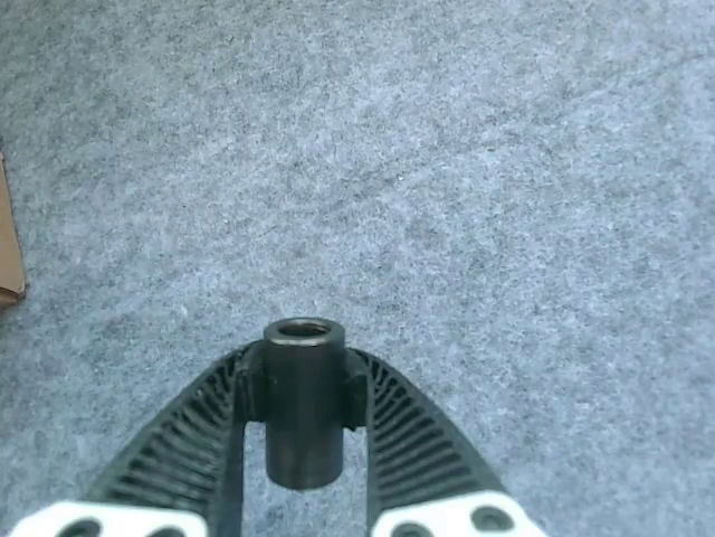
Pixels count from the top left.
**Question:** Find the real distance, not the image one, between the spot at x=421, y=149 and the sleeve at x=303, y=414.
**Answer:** 11 centimeters

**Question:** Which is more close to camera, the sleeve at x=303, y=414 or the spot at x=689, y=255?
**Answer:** the sleeve at x=303, y=414

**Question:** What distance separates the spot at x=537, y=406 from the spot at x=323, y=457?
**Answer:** 7 centimeters

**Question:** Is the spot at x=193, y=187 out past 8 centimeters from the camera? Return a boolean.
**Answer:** true

